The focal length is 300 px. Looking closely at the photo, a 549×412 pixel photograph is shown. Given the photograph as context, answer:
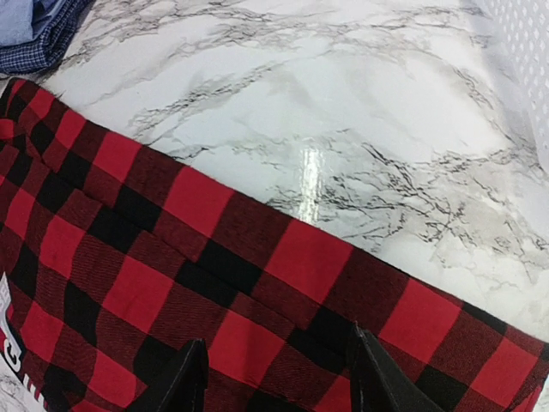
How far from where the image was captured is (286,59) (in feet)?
0.67

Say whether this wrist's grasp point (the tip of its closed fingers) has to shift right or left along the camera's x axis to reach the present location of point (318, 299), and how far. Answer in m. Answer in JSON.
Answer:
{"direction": "right", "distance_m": 0.027}

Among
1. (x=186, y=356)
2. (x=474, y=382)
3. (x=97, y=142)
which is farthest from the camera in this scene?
(x=97, y=142)

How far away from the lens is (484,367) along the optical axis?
129mm

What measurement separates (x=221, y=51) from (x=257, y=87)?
5.1cm

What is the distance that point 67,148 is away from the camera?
0.21m

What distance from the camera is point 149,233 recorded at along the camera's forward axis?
0.18 metres

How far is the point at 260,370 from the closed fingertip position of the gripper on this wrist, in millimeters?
70

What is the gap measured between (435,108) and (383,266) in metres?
0.12

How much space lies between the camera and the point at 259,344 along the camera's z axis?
0.15 meters

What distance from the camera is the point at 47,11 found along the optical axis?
0.717 feet

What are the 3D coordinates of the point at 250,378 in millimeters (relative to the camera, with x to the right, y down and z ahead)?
(-10, 100, 149)

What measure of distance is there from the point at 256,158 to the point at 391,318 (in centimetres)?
12.9

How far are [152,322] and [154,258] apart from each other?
4.0 centimetres

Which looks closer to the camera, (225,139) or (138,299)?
(138,299)

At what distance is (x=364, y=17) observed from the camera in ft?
0.66

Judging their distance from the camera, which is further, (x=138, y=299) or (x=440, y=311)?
(x=138, y=299)

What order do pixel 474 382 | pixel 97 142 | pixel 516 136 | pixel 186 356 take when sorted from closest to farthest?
pixel 186 356 < pixel 474 382 < pixel 516 136 < pixel 97 142

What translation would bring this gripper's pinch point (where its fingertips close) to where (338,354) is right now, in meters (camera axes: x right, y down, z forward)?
(0.039, 0.033, 0.055)

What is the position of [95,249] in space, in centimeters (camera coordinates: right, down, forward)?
(-11.8, 3.1, 17.9)

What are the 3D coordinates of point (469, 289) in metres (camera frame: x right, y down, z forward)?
(0.127, 0.054, 0.150)

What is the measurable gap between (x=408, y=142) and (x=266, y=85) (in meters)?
0.11

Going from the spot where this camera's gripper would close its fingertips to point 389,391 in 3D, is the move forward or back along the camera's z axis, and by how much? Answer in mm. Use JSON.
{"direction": "back", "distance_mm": 34}

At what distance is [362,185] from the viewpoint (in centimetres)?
17.6

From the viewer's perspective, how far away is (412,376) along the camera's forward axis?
0.14 m

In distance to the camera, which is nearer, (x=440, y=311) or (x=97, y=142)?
(x=440, y=311)

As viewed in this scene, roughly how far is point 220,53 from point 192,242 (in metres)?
0.15
